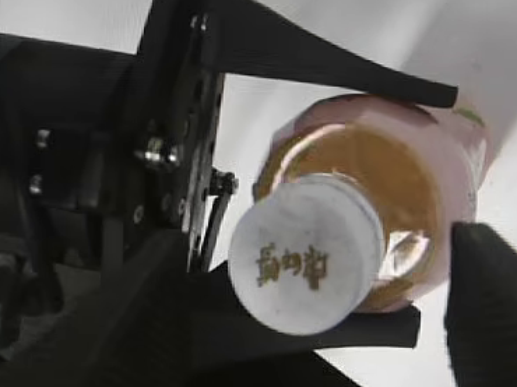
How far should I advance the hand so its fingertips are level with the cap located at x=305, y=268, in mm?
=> 13
